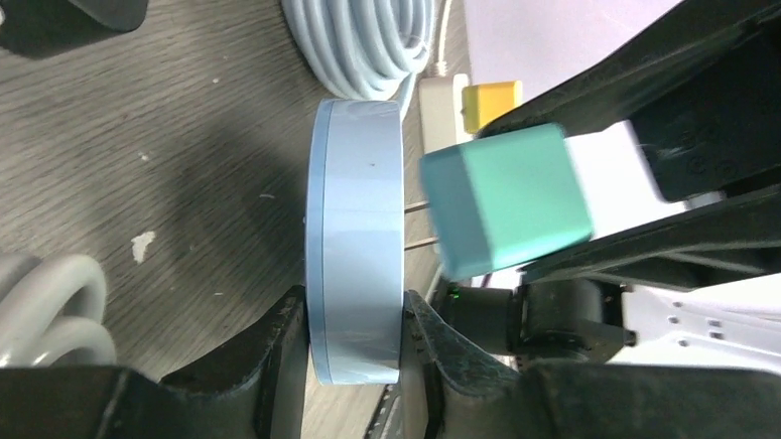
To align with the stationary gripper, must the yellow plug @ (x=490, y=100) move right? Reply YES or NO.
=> NO
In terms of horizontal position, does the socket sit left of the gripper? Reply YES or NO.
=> NO
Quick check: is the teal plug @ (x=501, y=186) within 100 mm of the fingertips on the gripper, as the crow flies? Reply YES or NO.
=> YES
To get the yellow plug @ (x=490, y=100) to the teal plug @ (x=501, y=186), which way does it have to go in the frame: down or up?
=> down
